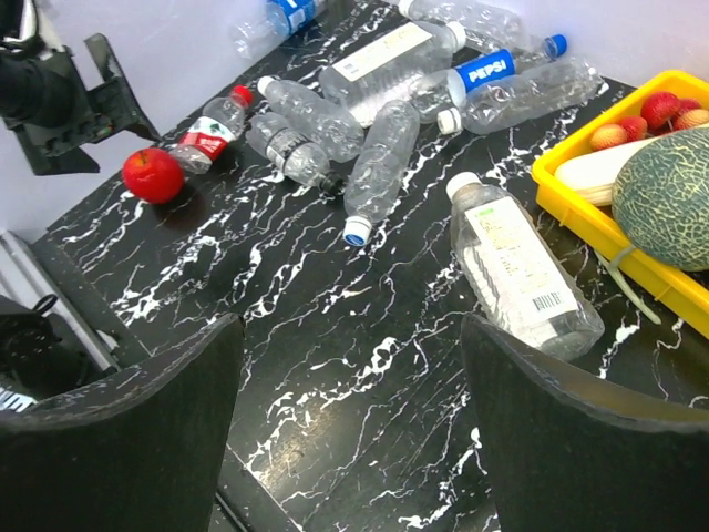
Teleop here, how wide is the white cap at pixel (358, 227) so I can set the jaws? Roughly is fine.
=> 3 centimeters
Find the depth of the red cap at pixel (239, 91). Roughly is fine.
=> 68 centimeters
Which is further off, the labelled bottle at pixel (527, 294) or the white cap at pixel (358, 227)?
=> The white cap
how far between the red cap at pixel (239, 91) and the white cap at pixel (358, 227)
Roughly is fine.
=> 35 centimeters
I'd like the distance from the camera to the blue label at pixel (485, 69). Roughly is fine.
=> 59 centimeters
